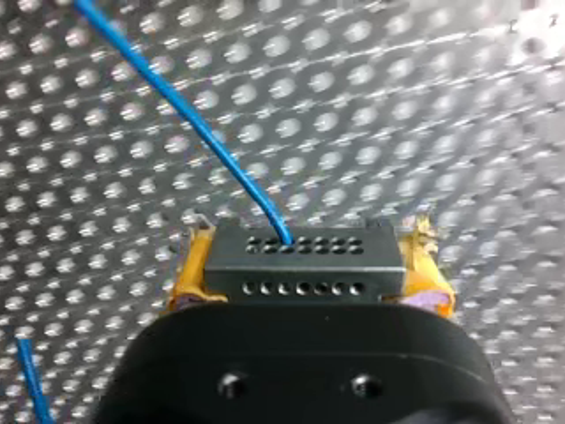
How far does the black rectangular multi-pin connector located at x=299, y=260 lie from the point of view of this shot? Use a full sentence.
In camera coordinates, the black rectangular multi-pin connector located at x=299, y=260 has a depth of 11.5 centimetres.
Camera distance of point x=66, y=140? Tell me briefly.
Measured from the camera, point x=66, y=140 is 29.3 centimetres away.
camera to point x=389, y=138 distance pls
Use a full sentence.
From where the picture was taken, point x=389, y=138 is about 27.0 centimetres away.
How far is point x=262, y=89 to the black rectangular multi-pin connector located at x=299, y=260? Use a full sentence.
The straight-line distance between point x=262, y=89 and the black rectangular multi-pin connector located at x=299, y=260 is 17.2 centimetres.
